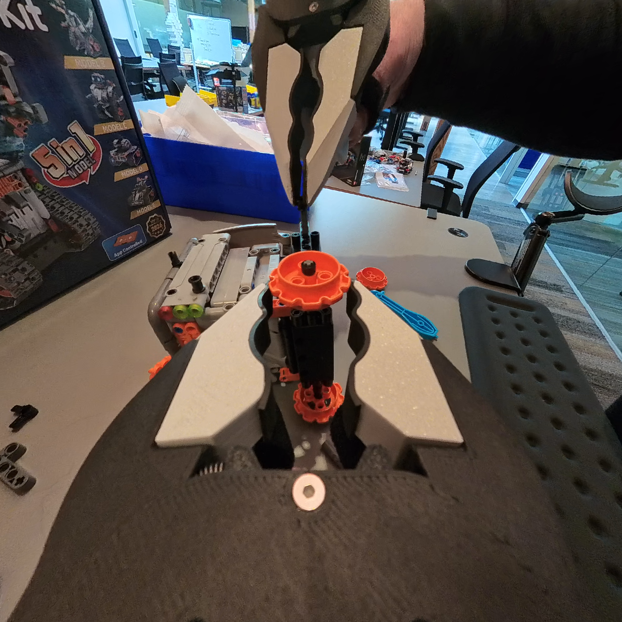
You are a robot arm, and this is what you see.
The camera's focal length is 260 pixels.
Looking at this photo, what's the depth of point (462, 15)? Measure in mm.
200
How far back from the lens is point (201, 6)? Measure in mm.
4719
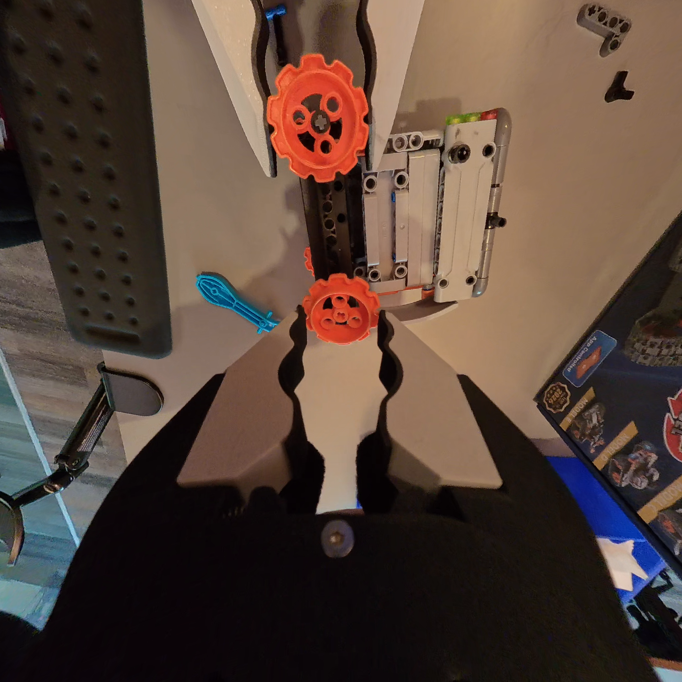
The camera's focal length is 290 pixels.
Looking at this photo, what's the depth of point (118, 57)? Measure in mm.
194
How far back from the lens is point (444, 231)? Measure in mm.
156
